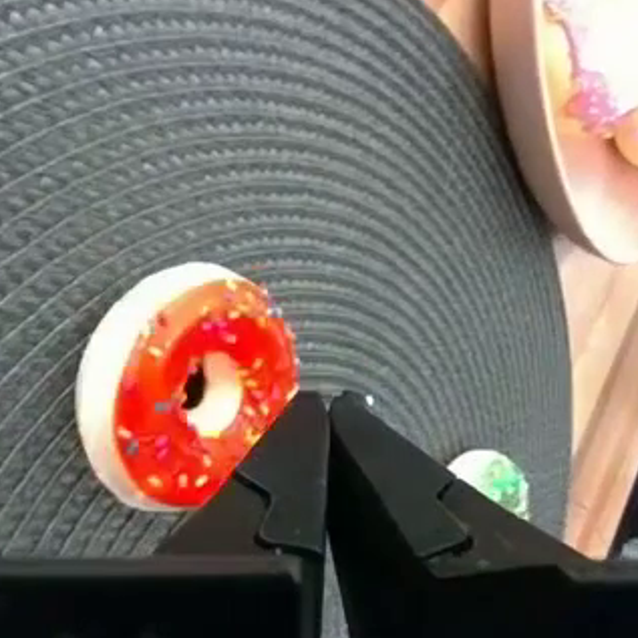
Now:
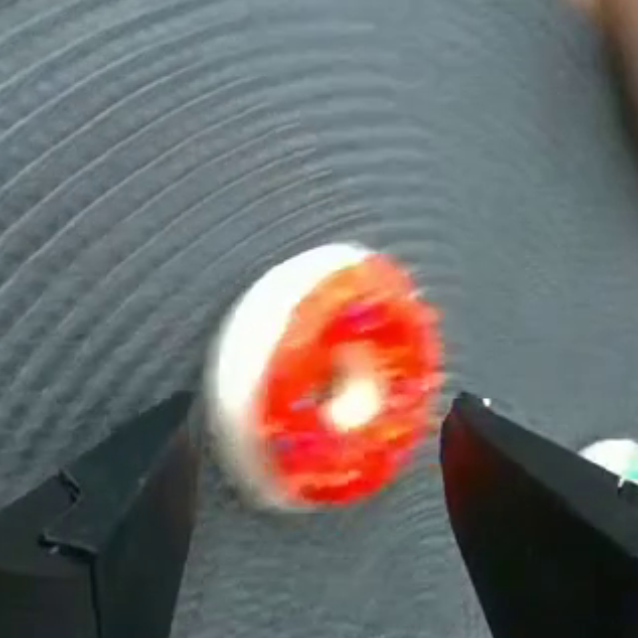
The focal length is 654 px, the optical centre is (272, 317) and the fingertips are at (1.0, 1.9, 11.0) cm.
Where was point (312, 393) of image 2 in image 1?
[170, 399]
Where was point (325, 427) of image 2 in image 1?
[181, 433]
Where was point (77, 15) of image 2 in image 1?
out of view
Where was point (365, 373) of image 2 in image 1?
[223, 382]
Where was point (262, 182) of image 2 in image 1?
[138, 199]
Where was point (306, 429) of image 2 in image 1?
[163, 434]
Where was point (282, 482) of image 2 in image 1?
[138, 483]
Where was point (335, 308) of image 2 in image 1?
[196, 321]
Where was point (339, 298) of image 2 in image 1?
[200, 313]
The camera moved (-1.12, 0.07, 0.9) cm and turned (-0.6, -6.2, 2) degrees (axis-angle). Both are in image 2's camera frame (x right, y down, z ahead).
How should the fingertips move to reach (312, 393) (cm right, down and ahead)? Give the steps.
Match in image 1: (170, 399)
Lens distortion: small
Corrected for the turn = (170, 399) rotated by (0.6, 6.2, -2) degrees = (244, 393)
Disparity in x = 244 - 312 = -68 px
Pixels from centre = 244 - 272 = -28 px
Depth = (focal length * move right - pixels from centre * move ahead) / disparity = (654 * (-1.12) - (-28) * 0.9) / (-68) = (-732.48 - (-25.2)) / (-68) = -707.28 / (-68) = 10.4 cm
Right of the camera = (x - centre x) * depth / focal length = (312 - 272) * 10.4 / 654 = 0.6 cm
Down from the camera = (y - centre y) * depth / focal length = (393 - 317) * 10.4 / 654 = 1.2 cm
From the fingertips = (right, down, depth) - fingertips = (0.6, 1.2, 10.4) - (1.0, 1.9, 11.0) = (-0.4, -0.7, -0.6) cm
Between the fingers? yes
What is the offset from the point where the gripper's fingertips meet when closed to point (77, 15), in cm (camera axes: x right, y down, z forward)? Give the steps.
Match in image 1: out of view, so can't triangulate
Depth ≈ 10.0 cm
Right of the camera = (x - centre x) * depth / focal length = (77 - 272) * 10.0 / 654 = -3.0 cm
Down from the camera = (y - centre y) * depth / focal length = (15 - 317) * 10.0 / 654 = -4.6 cm
From the fingertips = (right, down, depth) - fingertips = (-3.0, -4.6, 10.0) - (1.0, 1.9, 11.0) = (-4.0, -6.5, -1.0) cm
Between the fingers? no
